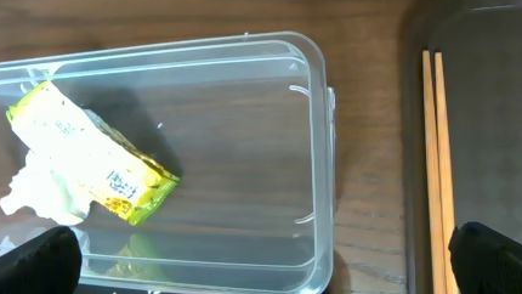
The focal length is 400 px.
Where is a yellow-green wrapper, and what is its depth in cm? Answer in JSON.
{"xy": [100, 160], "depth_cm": 29.4}
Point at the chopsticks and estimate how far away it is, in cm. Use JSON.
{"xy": [436, 179], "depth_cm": 25.6}
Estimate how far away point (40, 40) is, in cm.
37.4
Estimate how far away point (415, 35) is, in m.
0.269
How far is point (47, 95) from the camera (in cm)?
29.1
